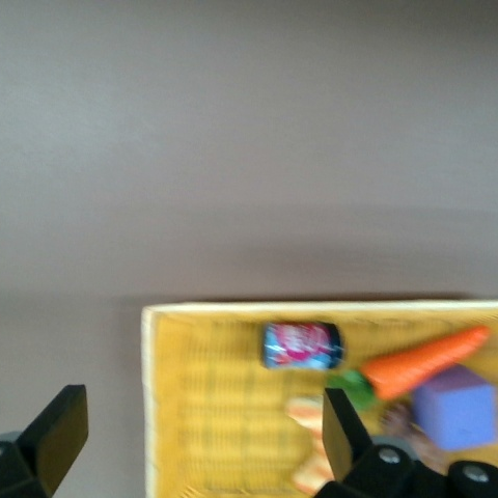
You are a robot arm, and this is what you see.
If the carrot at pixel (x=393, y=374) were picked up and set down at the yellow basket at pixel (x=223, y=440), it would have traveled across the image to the left.
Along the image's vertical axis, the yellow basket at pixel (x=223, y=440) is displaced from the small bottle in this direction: down.
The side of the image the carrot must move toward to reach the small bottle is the left.
